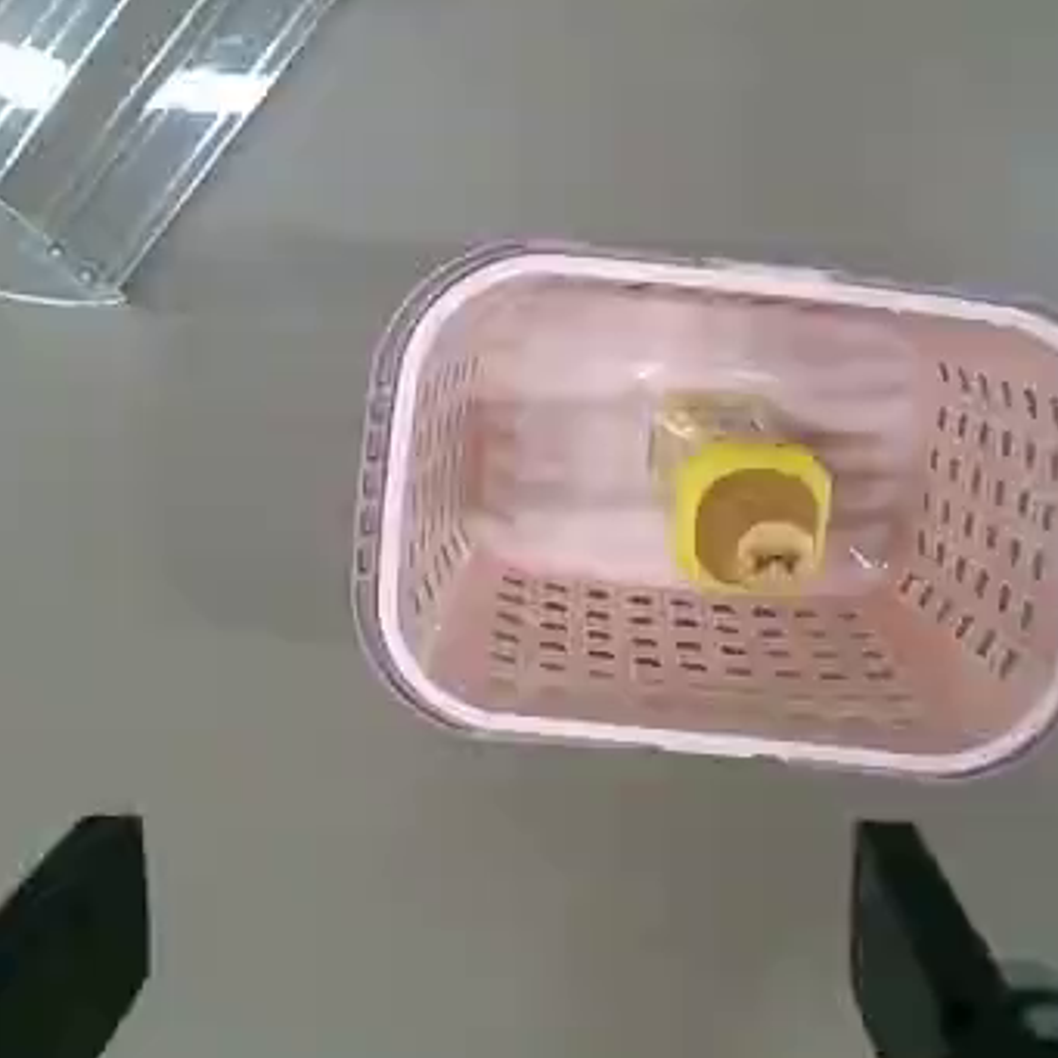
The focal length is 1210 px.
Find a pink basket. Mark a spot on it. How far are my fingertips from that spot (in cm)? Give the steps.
Where the fingertips would meet: at (506, 839), depth ≈ 15.6 cm
Pink basket: at (525, 609), depth ≈ 59.8 cm
Forward = object depth − fingertip depth = 59.8 − 15.6 = 44.2 cm
Right of the fingertips ≈ -1.4 cm
Down from the fingertips ≈ 2.9 cm
Distance = √(forward² + right² + down²) = √(44.2² + (-1.4)² + 2.9²) = 44.3 cm
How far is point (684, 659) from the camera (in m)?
0.570
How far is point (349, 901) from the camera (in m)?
0.689
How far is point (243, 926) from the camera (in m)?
0.691
